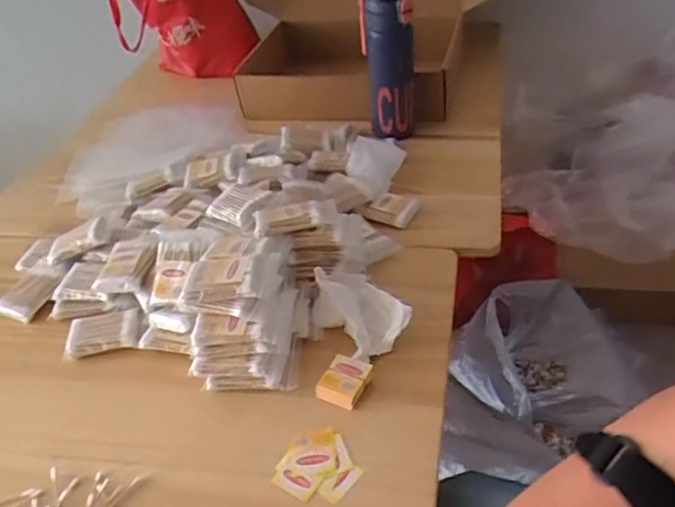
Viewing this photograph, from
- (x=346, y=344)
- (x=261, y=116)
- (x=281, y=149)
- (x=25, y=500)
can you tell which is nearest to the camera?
(x=25, y=500)

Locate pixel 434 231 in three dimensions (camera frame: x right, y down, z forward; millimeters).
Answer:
(122, -27, 751)

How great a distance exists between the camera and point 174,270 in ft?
2.180

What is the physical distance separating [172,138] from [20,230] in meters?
0.284

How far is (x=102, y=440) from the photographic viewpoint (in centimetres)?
58.2

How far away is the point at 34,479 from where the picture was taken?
1.847ft

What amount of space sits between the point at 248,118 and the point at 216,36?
216mm

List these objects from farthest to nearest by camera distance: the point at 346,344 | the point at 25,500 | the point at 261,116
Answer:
the point at 261,116
the point at 346,344
the point at 25,500

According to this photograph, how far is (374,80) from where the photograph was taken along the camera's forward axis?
93.4 cm

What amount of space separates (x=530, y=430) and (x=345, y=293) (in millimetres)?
505

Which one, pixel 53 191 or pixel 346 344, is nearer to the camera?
pixel 346 344

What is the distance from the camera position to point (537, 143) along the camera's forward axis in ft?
3.513

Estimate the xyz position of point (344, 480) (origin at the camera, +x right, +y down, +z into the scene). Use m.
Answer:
(0.006, 0.197, 0.511)

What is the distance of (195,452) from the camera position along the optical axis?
55.7 centimetres

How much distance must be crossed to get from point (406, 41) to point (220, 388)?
54.8 centimetres

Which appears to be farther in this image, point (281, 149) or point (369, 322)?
point (281, 149)

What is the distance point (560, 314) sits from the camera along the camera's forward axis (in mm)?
970

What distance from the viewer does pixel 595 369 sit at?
0.915 m

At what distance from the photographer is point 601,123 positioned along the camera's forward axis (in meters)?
0.993

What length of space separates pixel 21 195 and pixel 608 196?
3.117 feet

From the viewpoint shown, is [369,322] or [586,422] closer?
[369,322]

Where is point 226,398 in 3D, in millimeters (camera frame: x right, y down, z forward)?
(-111, 144, 597)

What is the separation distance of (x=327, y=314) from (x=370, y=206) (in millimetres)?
208
